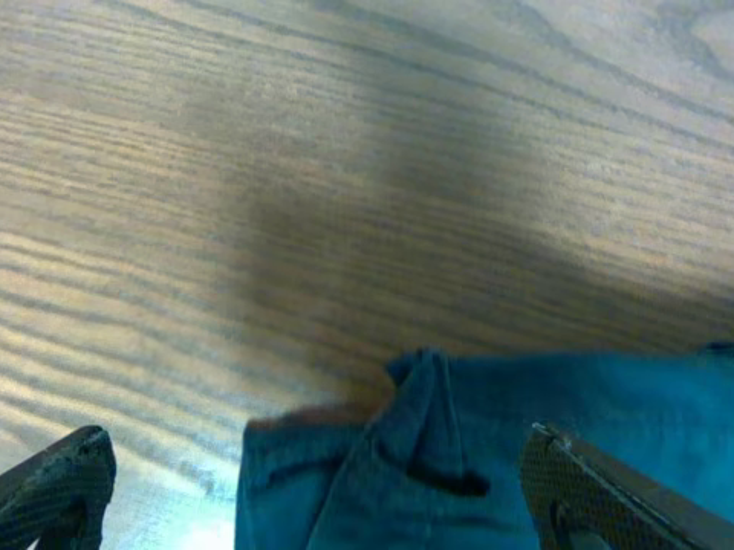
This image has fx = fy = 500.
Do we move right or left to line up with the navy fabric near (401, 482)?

right

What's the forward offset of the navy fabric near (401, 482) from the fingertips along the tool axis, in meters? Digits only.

0.062

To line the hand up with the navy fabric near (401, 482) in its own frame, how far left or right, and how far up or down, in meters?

right 0.032, down 0.079

